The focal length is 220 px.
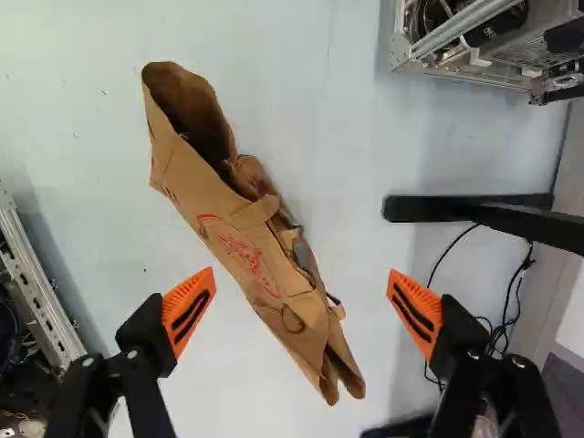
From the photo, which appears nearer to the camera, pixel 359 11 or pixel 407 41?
pixel 407 41

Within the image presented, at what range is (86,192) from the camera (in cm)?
40.8

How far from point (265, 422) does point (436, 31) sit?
3.236 feet

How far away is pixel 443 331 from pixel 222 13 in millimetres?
560

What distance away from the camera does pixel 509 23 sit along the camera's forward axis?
0.285m

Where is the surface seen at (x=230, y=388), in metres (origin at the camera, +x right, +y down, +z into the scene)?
(-0.195, 0.445, 0.601)

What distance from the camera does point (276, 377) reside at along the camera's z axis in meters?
0.619

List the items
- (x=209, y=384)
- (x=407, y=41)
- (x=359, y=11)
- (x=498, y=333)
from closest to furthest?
(x=407, y=41) → (x=359, y=11) → (x=209, y=384) → (x=498, y=333)

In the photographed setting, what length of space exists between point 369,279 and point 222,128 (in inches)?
20.62

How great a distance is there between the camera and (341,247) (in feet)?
1.800

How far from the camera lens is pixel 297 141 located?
46.8cm

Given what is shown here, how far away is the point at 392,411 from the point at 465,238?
66.1cm

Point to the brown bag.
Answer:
[245, 246]

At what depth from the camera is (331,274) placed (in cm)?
55.9

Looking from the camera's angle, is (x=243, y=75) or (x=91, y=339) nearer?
(x=243, y=75)

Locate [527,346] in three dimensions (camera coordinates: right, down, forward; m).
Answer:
(0.808, 0.421, 0.747)

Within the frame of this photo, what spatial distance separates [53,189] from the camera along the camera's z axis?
1.284ft

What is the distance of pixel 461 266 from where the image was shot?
647mm
